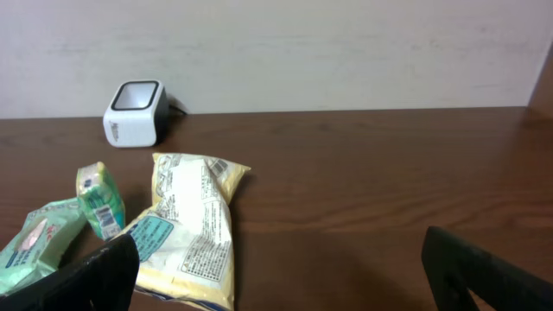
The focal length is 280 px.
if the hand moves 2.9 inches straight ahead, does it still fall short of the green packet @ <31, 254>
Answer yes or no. Yes
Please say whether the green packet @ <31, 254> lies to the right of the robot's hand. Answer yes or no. No
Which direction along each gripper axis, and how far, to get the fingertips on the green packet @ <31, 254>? Left: 9.1 inches, down: 4.9 inches and forward: 5.0 inches
